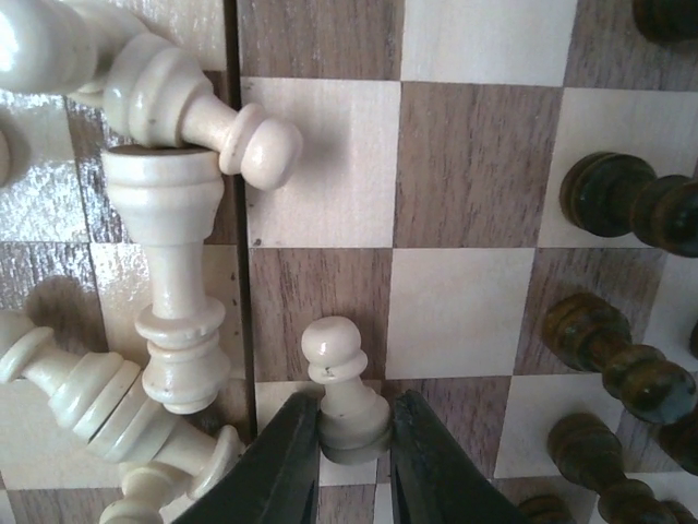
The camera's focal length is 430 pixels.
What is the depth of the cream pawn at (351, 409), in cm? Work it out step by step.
Real size ≈ 2.9 cm
Edges: (333, 317), (362, 461)
Apparent size = √((362 - 333)² + (461 - 317)²) = 147 px
Distance from the camera = focal length · real size / apparent size = 430 · 2.9 / 147 = 8.5 cm
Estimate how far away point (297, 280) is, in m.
0.085
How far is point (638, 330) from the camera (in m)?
0.095
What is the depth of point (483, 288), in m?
0.089
